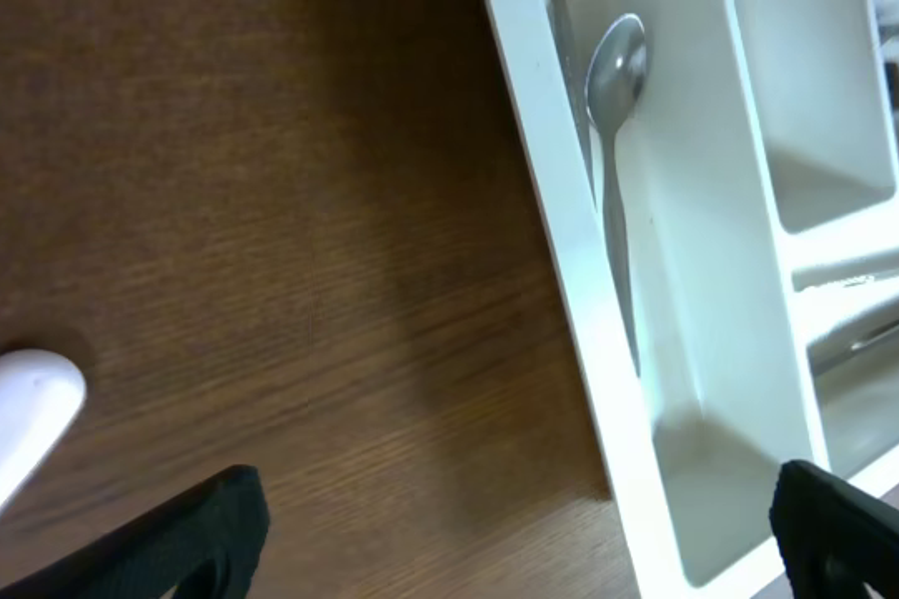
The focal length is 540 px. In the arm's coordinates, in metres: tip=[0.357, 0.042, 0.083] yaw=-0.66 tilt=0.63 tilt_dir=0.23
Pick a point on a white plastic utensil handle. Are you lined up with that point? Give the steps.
White plastic utensil handle: pixel (34, 380)
Where the gripper would land if lowered vertically: (403, 403)
Gap right in the picture ≈ -0.097 m
Gap up in the picture ≈ 0.014 m
Picture right, in the arm's axes = (cos(yaw), sin(yaw)) = (cos(-0.66), sin(-0.66)) = (0.790, -0.613)
Picture up, in the arm's axes = (-sin(yaw), cos(yaw)) = (0.613, 0.790)
Move = gap right × picture right + gap up × picture up = -0.097 × (0.790, -0.613) + 0.014 × (0.613, 0.790) = (-0.068, 0.071) m
New position = tip + move = (0.357, 0.042) + (-0.068, 0.071) = (0.289, 0.113) m
Length of the move = √((-0.068)² + 0.071²) = 0.098 m
Lined up (within 0.02 m)? 0.098 ≥ 0.02, so no
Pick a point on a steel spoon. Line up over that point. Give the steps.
Steel spoon: pixel (615, 72)
Where the gripper would land if lowered vertically: (403, 403)
Gap right in the picture ≈ 0.075 m
Gap up in the picture ≈ 0.123 m
Picture right, in the arm's axes = (cos(yaw), sin(yaw)) = (cos(-0.66), sin(-0.66)) = (0.790, -0.613)
Picture up, in the arm's axes = (-sin(yaw), cos(yaw)) = (0.613, 0.790)
Move = gap right × picture right + gap up × picture up = 0.075 × (0.790, -0.613) + 0.123 × (0.613, 0.790) = (0.135, 0.051) m
New position = tip + move = (0.357, 0.042) + (0.135, 0.051) = (0.492, 0.093) m
Length of the move = √(0.135² + 0.051²) = 0.144 m
Lined up already (within 0.02 m)? 0.144 ≥ 0.02, so no
